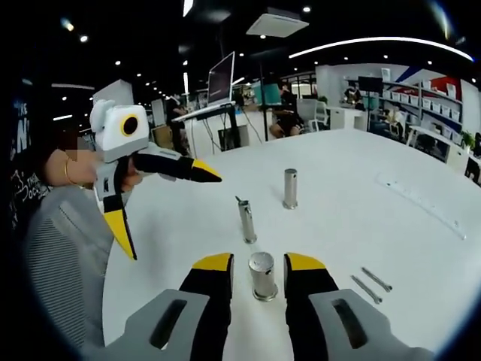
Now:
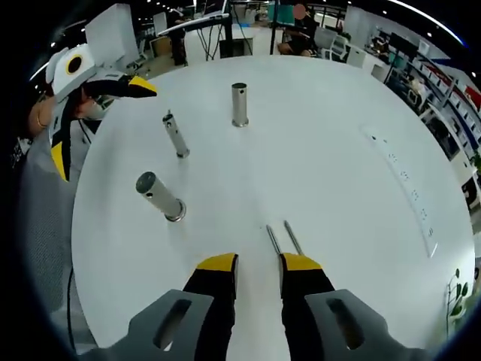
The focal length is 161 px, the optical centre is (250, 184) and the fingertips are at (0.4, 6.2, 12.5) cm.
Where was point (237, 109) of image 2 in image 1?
[289, 193]
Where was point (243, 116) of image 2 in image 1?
[293, 199]
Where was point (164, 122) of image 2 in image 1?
[241, 208]
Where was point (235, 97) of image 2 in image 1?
[287, 182]
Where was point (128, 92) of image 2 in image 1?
[188, 174]
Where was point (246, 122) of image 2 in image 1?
[296, 204]
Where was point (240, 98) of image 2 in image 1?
[292, 182]
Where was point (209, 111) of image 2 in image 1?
[255, 199]
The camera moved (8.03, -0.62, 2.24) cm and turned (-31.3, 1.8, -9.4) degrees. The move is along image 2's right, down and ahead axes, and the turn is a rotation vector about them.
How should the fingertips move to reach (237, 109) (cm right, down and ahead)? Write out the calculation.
Match in image 1: (289, 193)
Lens distortion: small
With the camera's turn undone = (289, 193) rotated by (31.3, -1.8, 9.4) degrees = (294, 106)
Shift in x = 294 − 237 = 57 px
Pixels from centre = 294 − 250 = 44 px
Depth = (focal length × move right − pixels from centre × move ahead) / shift = (161 × 8.03 − 44 × 2.24) / 57 = (1292.83 − 98.56) / 57 = 1194.27 / 57 = 21.0 cm
Right of the camera ≈ -1.8 cm
Down from the camera ≈ -10.7 cm
Offset = (right, down, depth) − fingertips = (-1.8, -10.7, 21.0) − (0.4, 6.2, 12.5) = (-2.2, -16.9, 8.5) cm
Between the fingers? no
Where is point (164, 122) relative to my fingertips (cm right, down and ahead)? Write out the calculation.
Match in image 1: (241, 208)
Lens distortion: too large to triangulate
Estimated depth ≈ 14.4 cm
Right of the camera ≈ -9.1 cm
Down from the camera ≈ -6.5 cm
Offset = (right, down, depth) − fingertips = (-9.1, -6.5, 14.4) − (0.4, 6.2, 12.5) = (-9.5, -12.7, 1.9) cm
Between the fingers? no
